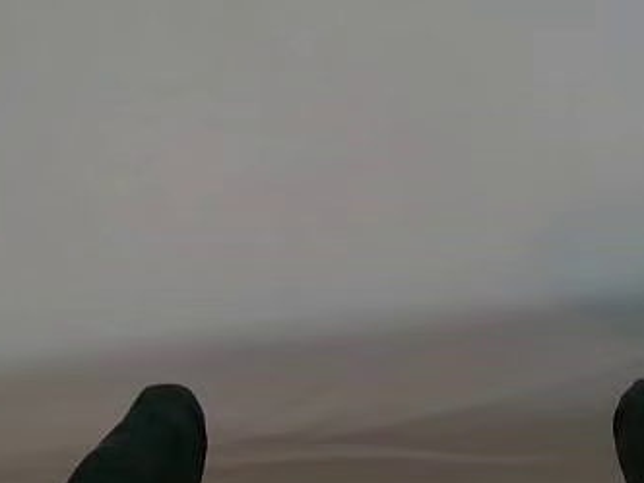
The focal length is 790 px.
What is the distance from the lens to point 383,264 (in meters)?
0.229

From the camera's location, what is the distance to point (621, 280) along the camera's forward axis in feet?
0.727

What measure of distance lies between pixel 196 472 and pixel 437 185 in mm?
152

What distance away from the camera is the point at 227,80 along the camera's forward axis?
0.266m

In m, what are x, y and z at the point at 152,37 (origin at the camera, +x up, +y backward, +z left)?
(0.071, -0.285, 0.059)

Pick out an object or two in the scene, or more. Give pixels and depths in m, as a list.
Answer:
- bed [367,212]: 0.234 m

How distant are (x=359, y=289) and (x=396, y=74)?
0.241ft

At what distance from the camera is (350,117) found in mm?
250

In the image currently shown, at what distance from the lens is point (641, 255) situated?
0.222 m

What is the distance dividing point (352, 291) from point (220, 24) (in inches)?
4.50

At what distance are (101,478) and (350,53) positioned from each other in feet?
0.681

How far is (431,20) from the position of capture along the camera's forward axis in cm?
26.8

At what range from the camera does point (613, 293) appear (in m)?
0.222

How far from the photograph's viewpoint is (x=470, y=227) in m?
0.230

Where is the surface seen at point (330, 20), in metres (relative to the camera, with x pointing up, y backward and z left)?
(0.075, -0.276, -0.003)
